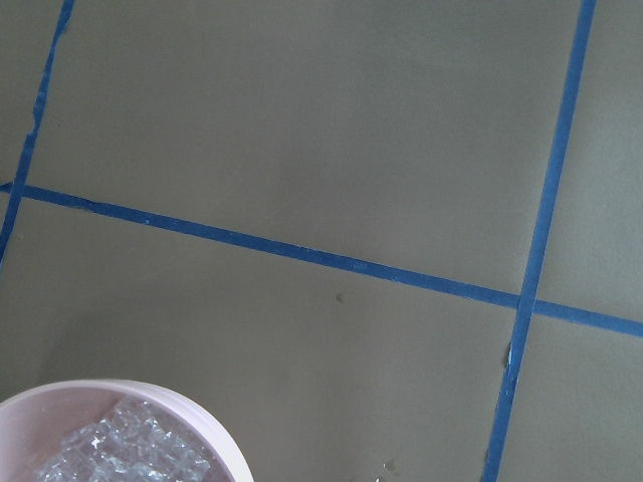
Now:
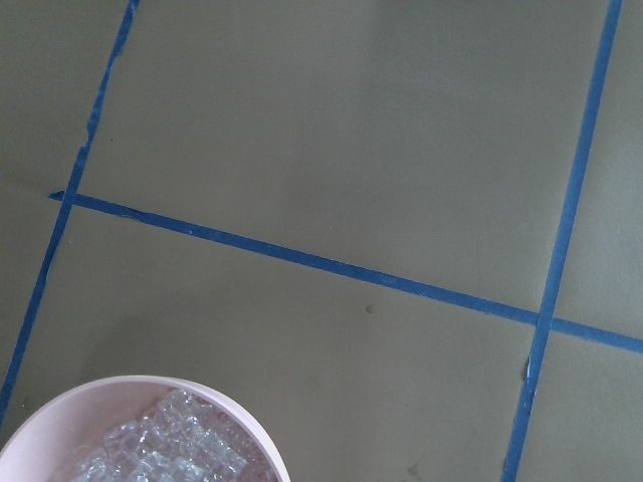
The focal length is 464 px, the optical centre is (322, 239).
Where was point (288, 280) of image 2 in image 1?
[253, 270]
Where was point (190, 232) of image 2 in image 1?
[147, 222]
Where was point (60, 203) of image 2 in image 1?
[9, 195]
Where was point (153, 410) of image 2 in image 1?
[111, 412]
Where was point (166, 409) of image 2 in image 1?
[121, 412]
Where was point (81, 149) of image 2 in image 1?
[28, 136]
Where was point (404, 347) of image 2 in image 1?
[377, 337]
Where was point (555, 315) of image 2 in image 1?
[537, 297]
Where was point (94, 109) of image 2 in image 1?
[40, 93]
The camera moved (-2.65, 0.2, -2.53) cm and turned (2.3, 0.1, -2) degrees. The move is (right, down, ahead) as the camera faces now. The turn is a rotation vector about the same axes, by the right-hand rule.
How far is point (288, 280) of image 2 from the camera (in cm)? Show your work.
Same point in image 1: (253, 270)
Lens distortion: small
Corrected for the turn = (253, 270) rotated by (-2.3, -0.1, 2) degrees = (251, 286)
Shift in x = 251 − 288 = -37 px
Pixels from centre = 251 − 322 = -71 px
Depth = (focal length × move right − pixels from centre × move ahead) / shift = (464 × (-2.65) − (-71) × (-2.53)) / (-37) = (-1229.6 − 179.63) / (-37) = -1409.23 / (-37) = 38.1 cm
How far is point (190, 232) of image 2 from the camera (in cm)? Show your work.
Same point in image 1: (147, 222)
Lens distortion: small
Corrected for the turn = (147, 222) rotated by (-2.3, -0.1, 2) degrees = (147, 235)
Shift in x = 147 − 190 = -43 px
Pixels from centre = 147 − 322 = -175 px
Depth = (focal length × move right − pixels from centre × move ahead) / shift = (464 × (-2.65) − (-175) × (-2.53)) / (-43) = (-1229.6 − 442.75) / (-43) = -1672.35 / (-43) = 38.9 cm
